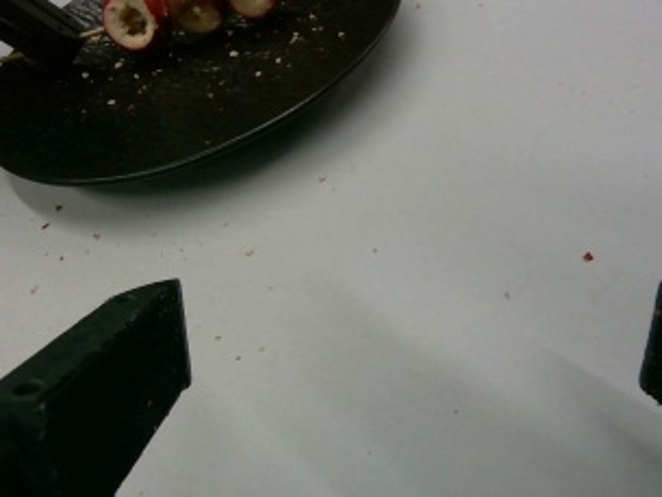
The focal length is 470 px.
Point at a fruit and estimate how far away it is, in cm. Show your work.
Position in the image: (146, 37)
Endpoints: (105, 26), (170, 26)
Span in pixels = 170 - 105 = 65 px
True span ≈ 2.9 cm
Distance from the camera = focal length * true span / span in pixels = 470 * 2.9 / 65 = 21.0 cm
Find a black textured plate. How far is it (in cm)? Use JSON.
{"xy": [126, 118], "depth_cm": 21.2}
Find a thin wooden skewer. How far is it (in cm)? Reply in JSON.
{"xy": [11, 59], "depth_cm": 24.3}
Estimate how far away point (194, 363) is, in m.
0.143
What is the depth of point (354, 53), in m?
0.183
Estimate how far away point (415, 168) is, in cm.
17.1
